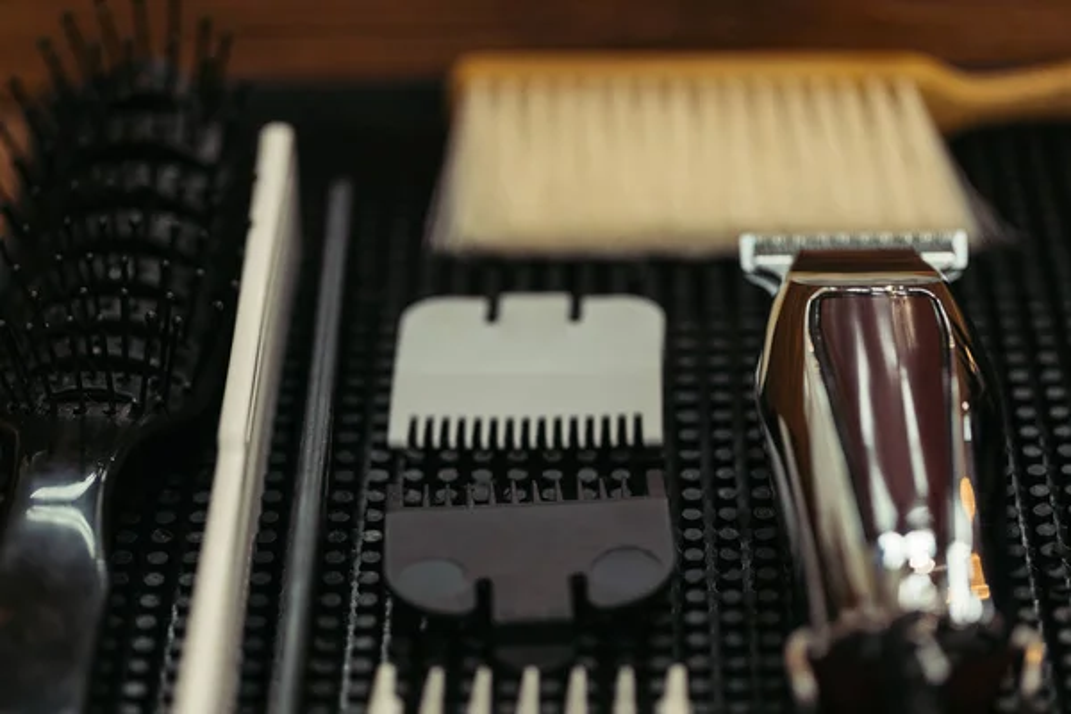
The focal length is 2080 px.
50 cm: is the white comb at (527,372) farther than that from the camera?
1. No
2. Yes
1
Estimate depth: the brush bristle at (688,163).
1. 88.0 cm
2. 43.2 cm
2
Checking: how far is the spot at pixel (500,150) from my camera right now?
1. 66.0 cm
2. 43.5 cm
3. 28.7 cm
2
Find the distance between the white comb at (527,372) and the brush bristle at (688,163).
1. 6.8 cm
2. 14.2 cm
1
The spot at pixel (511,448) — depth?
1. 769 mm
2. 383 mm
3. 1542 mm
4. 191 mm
2
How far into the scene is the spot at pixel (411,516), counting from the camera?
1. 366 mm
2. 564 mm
1
